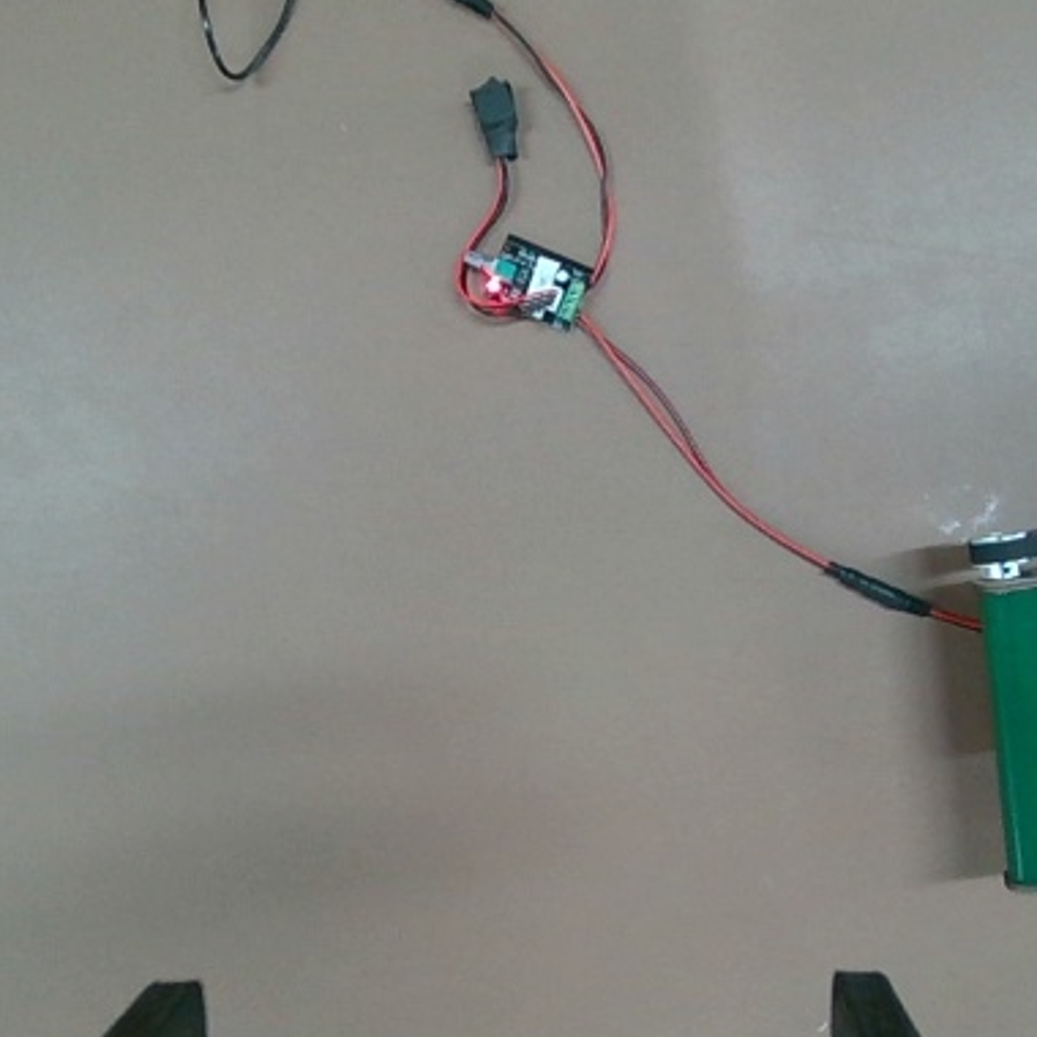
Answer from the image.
### Any idea how wide the small circuit board seen at [558, 282] is?
(1) 19 millimeters
(2) 35 millimeters
2

### How far away does the small circuit board seen at [558, 282] sit from the point where this was shot?
(1) 868 millimeters
(2) 344 millimeters
(3) 547 millimeters
(4) 217 millimeters
3

### Quick question, how long is the small circuit board seen at [558, 282]?
(1) 49 millimeters
(2) 8 millimeters
(3) 27 millimeters
(4) 15 millimeters
1

